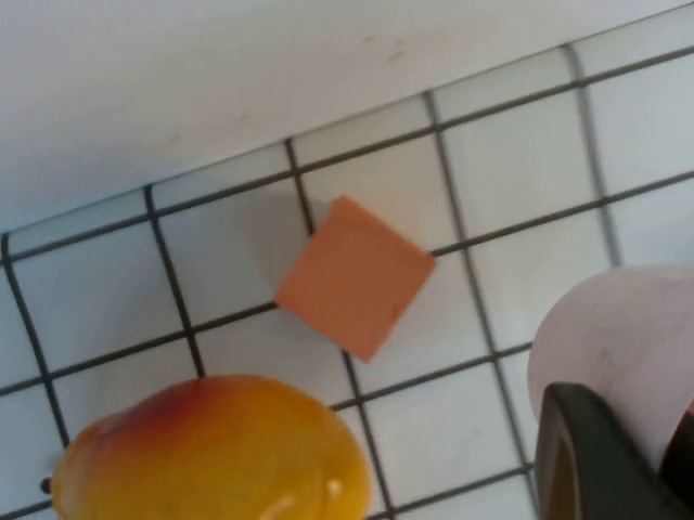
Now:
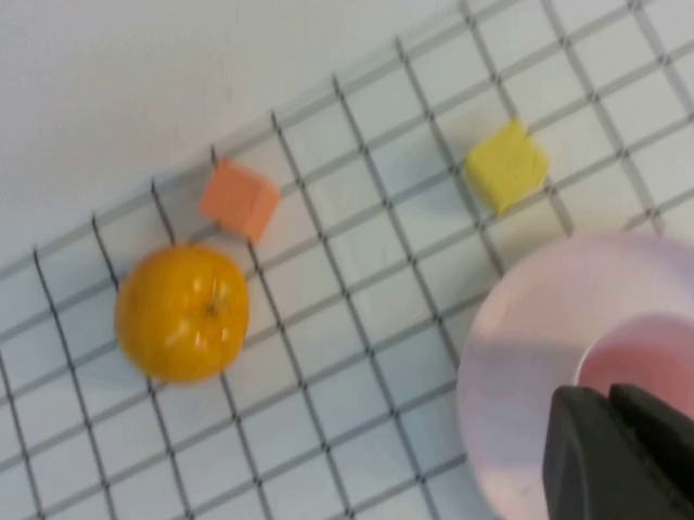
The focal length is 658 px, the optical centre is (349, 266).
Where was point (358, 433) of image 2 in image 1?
out of view
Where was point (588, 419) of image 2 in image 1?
on the gripper
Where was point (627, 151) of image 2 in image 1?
out of view
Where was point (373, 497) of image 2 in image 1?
out of view
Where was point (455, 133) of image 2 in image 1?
out of view
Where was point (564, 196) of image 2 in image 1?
out of view
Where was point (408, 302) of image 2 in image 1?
hidden
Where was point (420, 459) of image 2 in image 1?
out of view
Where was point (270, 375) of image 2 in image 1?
out of view
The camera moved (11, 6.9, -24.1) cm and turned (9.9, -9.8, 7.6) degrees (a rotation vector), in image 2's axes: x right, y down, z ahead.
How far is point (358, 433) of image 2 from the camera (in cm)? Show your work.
In image 1: out of view, so can't triangulate
Depth by eye ~ 44.2 cm
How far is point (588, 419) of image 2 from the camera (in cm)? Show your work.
In image 1: it moves with the camera, so can't triangulate
Depth by eye ~ 9.9 cm
